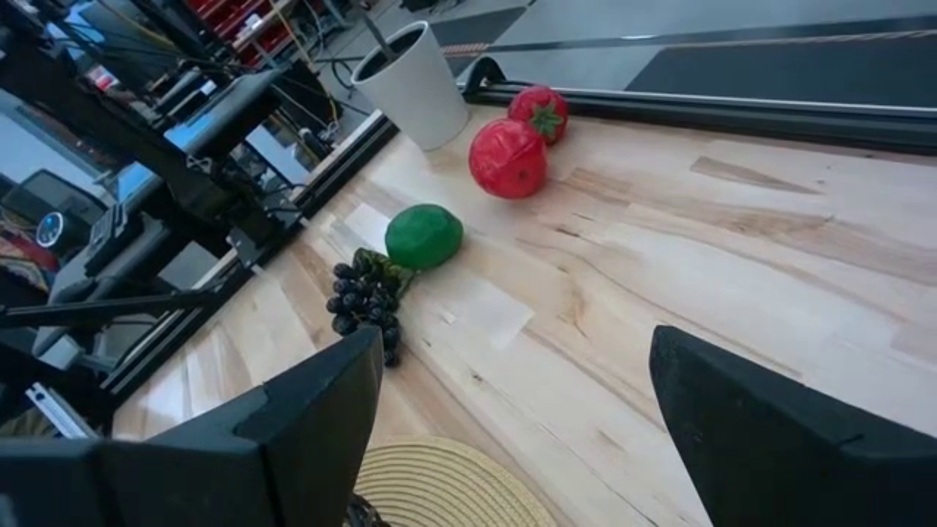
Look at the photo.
Quick one: the big red fruit seen at [508, 148] wider than 100 mm? Answer in JSON.
=> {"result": false}
Relative to the red strawberry-like fruit seen at [538, 107], how far left/right, up/down and forward/back is the big red fruit seen at [508, 148], using the camera's directions? In mm, please. Use signs: + is right and down and forward. Answer in JSON.
=> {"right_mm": -34, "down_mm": 55, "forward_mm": -42}
